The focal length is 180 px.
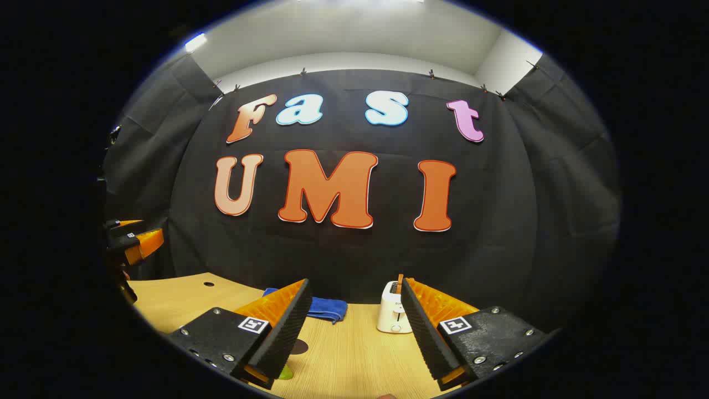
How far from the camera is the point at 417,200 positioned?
0.581 meters

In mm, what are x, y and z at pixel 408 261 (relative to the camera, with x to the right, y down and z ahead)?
(185, 229, 573)

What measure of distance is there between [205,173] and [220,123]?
0.323 metres

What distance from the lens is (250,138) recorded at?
64.4 centimetres

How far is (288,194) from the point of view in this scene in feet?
1.993

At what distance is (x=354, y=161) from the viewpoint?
60.2 centimetres

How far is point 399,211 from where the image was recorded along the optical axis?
22.95 inches

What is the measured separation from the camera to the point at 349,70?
657mm

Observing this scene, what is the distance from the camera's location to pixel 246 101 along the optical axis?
665mm

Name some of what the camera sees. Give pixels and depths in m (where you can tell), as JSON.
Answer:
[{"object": "dark round disc", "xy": [299, 347]}, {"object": "white toaster", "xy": [393, 316], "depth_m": 0.380}, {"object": "folded blue cloth", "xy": [327, 307], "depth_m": 0.507}]

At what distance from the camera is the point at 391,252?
57.8 centimetres

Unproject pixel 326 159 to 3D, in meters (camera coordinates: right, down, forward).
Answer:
(-0.104, -0.180, 0.611)

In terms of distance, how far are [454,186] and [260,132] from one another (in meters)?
0.835

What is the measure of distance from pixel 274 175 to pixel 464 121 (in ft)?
2.756

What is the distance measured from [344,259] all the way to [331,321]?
0.257 meters
